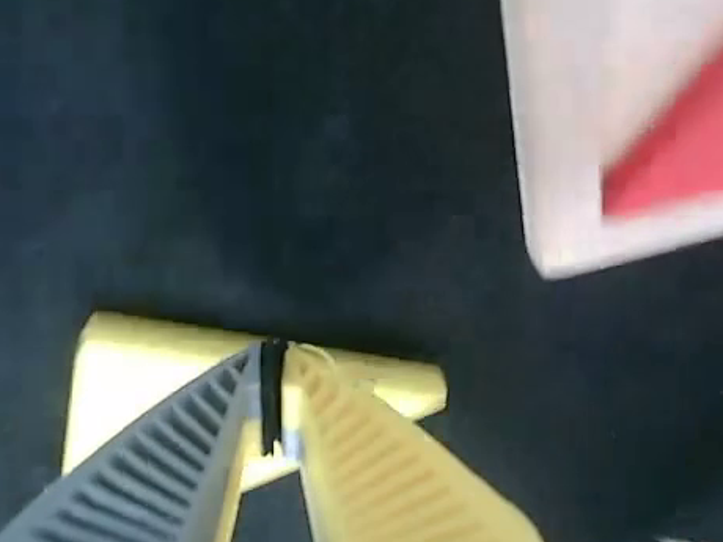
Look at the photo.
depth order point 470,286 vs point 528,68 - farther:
Point 470,286.
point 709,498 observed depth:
19cm.
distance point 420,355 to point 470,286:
2cm.
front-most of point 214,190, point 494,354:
Point 214,190.
